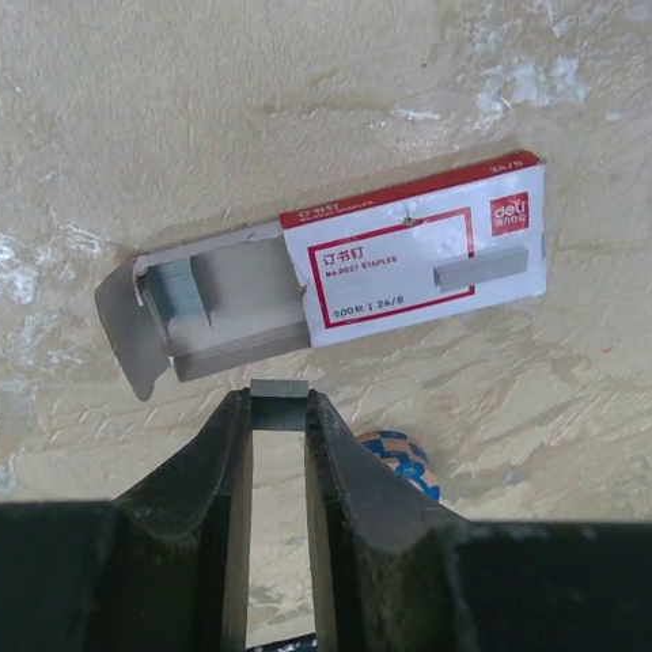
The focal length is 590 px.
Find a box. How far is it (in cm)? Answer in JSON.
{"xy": [416, 251], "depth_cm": 15.4}
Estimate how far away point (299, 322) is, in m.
0.17
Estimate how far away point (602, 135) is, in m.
0.16
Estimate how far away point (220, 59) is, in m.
0.13
